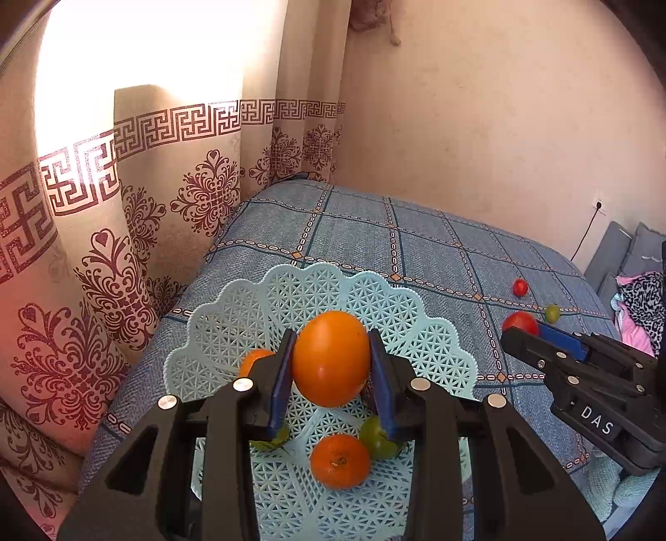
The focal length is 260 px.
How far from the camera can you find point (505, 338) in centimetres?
13.2

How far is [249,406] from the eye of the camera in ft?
0.22

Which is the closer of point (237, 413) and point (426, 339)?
point (237, 413)

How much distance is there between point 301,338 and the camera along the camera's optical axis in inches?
4.09

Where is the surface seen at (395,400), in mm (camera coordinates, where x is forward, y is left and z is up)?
(70, -20, -39)

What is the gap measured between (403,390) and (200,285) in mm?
240

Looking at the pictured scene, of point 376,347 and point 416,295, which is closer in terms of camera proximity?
point 376,347

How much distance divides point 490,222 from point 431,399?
128.7 centimetres

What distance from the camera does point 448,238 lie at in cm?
42.5

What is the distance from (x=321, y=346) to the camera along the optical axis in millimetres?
97

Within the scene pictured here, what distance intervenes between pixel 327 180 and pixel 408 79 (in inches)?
23.59

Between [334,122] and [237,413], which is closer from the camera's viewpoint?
[237,413]

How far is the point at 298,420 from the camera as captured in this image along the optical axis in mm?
166

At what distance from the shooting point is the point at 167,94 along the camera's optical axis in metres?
0.21

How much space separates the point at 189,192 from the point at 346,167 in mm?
894

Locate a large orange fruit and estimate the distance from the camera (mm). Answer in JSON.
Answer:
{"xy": [331, 358], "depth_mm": 95}

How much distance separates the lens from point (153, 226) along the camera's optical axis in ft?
0.98

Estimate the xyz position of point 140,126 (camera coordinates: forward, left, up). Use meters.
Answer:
(0.209, 0.231, 0.178)

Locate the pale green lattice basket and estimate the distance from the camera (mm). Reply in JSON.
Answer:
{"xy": [433, 333], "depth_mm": 198}
